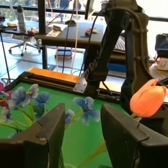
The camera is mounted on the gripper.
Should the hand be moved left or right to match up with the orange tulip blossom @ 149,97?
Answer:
right
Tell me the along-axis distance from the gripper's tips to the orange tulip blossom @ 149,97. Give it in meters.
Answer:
0.061
